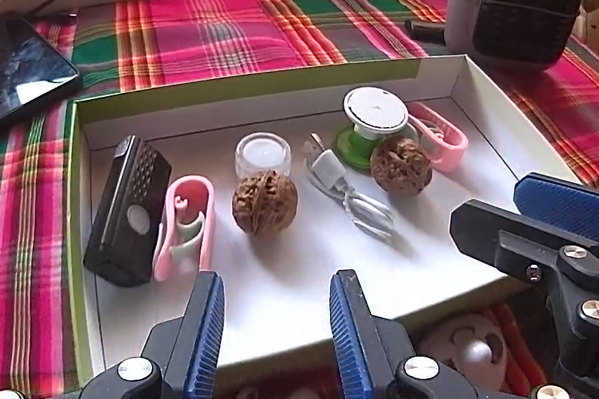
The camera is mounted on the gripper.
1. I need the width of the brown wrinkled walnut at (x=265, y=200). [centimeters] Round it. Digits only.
3
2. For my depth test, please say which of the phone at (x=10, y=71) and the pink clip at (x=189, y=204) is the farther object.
phone
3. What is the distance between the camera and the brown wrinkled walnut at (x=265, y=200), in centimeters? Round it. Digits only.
19
